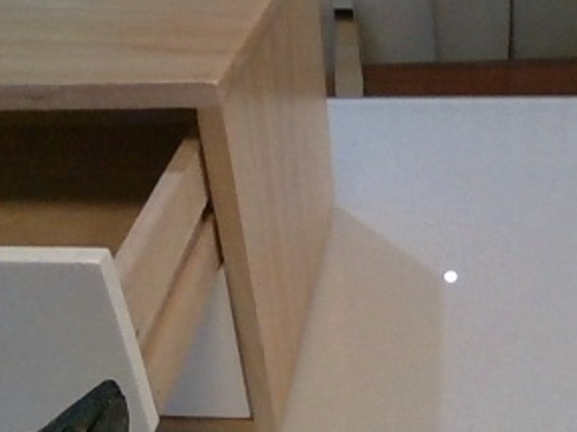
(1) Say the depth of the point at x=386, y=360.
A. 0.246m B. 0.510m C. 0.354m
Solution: B.
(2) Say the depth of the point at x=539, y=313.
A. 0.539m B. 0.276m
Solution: A.
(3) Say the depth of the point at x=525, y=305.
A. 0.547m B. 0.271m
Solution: A.
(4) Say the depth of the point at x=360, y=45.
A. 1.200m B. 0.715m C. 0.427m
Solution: A.
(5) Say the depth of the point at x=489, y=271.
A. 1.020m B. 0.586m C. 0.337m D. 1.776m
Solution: B.
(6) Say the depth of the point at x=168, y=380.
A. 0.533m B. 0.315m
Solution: B.
